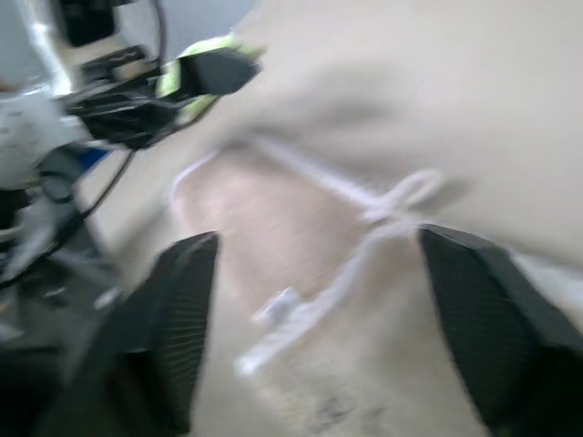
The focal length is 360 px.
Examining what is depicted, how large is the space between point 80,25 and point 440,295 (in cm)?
24.4

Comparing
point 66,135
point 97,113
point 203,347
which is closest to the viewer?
point 203,347

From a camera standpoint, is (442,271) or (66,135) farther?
(66,135)

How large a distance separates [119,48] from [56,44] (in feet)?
0.115

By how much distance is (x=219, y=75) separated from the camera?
0.752 feet

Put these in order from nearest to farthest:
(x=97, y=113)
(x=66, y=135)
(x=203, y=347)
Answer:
(x=203, y=347)
(x=97, y=113)
(x=66, y=135)

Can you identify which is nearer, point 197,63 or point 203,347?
point 203,347

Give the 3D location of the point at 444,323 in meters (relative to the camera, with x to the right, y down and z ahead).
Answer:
(0.038, 0.026, 0.087)

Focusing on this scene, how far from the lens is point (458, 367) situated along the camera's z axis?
0.261ft

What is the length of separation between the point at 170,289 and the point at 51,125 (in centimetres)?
27.1

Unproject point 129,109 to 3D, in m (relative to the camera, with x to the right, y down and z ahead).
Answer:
(-0.082, -0.057, 0.187)

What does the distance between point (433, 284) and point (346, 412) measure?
92mm

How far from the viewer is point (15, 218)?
1.058ft

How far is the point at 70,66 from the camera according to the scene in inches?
8.75

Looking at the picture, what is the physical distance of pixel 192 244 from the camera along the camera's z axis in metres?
0.087

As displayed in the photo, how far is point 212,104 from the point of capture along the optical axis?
469 millimetres

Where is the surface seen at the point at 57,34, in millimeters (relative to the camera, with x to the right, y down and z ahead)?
(-136, -109, 210)

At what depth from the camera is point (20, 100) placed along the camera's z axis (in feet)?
0.859

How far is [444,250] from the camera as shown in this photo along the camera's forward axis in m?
0.088

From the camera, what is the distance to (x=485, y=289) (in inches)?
2.75

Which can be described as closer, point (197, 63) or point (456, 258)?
point (456, 258)

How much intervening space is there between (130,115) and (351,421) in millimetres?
183
